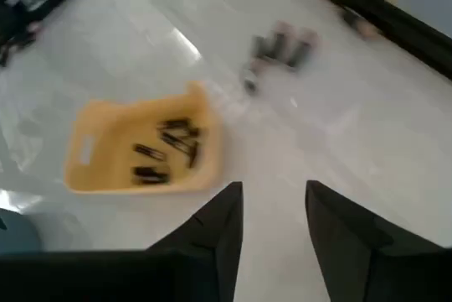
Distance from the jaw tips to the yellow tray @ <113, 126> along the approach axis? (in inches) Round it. 8
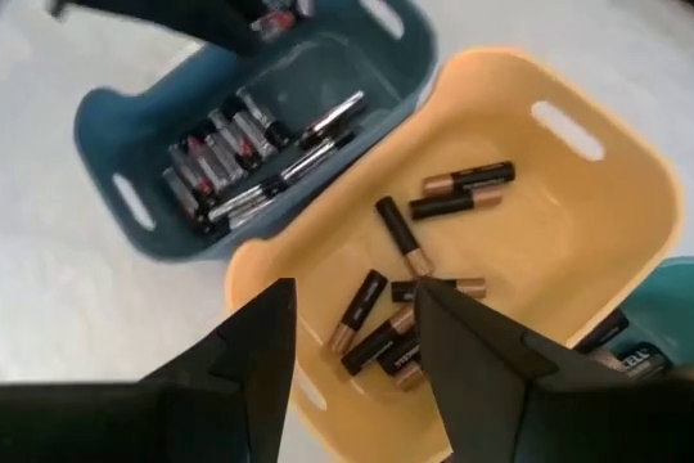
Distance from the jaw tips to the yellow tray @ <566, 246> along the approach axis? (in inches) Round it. 3
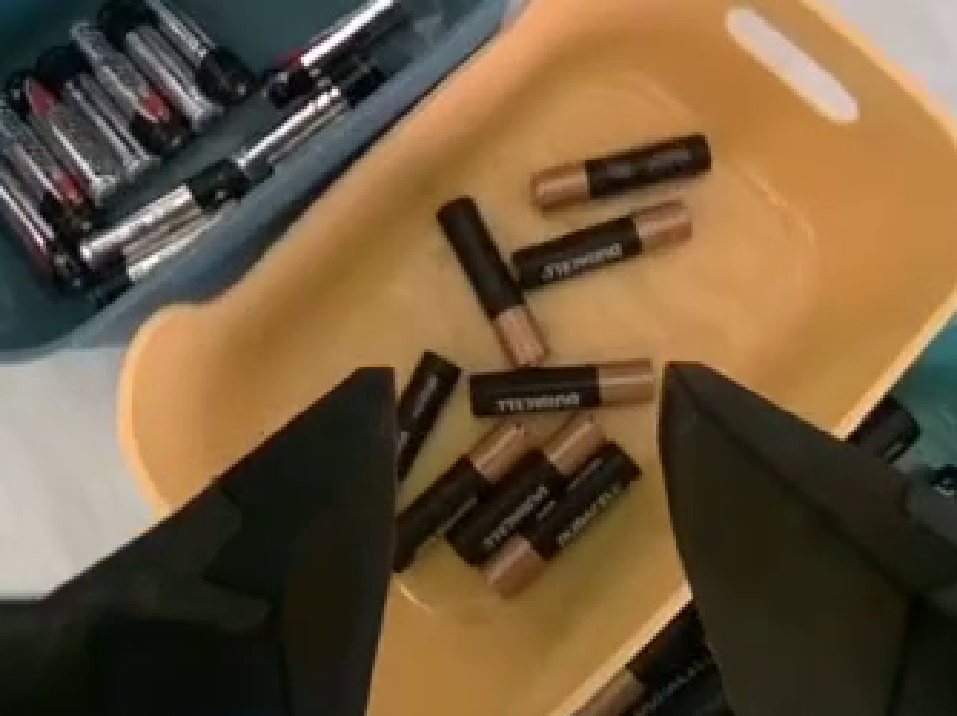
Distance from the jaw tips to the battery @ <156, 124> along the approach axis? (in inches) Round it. 5
